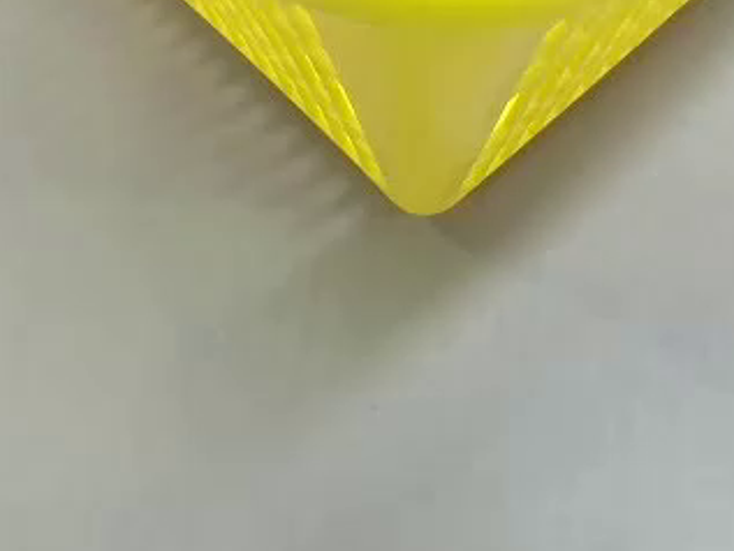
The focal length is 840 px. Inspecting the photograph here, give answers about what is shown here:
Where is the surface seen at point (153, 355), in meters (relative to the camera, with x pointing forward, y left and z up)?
(0.251, 0.065, -0.024)

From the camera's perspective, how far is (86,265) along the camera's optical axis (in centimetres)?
25.9

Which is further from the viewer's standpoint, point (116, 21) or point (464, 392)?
point (116, 21)

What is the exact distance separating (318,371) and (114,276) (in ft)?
0.24

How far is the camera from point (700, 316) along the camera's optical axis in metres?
0.25

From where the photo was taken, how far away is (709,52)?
27.4 cm

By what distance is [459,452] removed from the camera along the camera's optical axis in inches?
9.54

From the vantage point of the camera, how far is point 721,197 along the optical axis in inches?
10.26

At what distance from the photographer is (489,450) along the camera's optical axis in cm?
24.2

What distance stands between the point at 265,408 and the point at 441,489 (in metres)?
0.06

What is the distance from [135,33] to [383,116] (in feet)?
0.48

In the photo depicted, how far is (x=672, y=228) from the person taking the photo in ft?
0.85

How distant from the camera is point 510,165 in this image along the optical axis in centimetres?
26.4

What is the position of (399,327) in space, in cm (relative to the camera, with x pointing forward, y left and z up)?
(25.2, -1.0, -1.5)

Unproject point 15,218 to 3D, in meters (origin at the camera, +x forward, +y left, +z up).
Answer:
(0.263, 0.117, 0.021)

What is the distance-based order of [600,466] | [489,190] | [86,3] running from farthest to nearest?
1. [86,3]
2. [489,190]
3. [600,466]

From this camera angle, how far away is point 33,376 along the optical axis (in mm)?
250

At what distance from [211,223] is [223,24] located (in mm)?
63

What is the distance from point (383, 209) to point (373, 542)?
101 millimetres

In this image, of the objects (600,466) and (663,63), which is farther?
(663,63)

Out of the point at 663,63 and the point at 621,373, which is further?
the point at 663,63

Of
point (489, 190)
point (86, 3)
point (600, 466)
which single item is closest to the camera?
point (600, 466)

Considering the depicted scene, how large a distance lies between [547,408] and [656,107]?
0.11 metres
